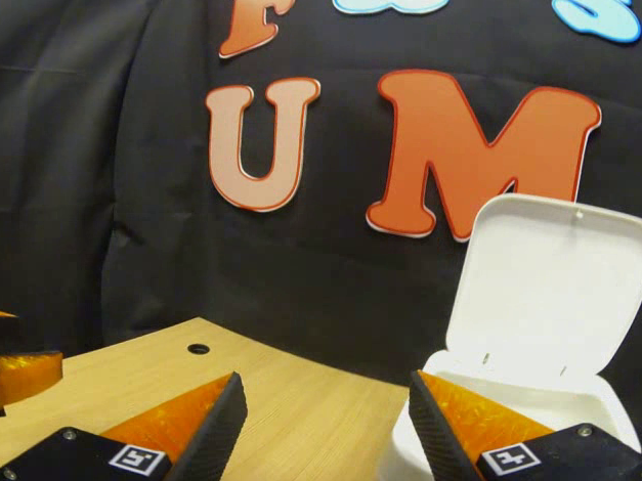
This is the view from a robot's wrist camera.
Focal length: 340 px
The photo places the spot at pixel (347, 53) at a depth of 0.48 metres.
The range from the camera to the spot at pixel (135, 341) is 0.66 metres.
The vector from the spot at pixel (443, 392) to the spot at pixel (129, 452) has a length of 0.12 metres.
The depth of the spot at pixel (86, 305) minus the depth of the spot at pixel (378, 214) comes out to 0.19 metres.
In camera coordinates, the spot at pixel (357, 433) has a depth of 0.46 metres.
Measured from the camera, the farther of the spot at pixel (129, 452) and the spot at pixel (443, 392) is the spot at pixel (443, 392).
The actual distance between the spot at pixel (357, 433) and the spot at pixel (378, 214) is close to 0.42 metres.
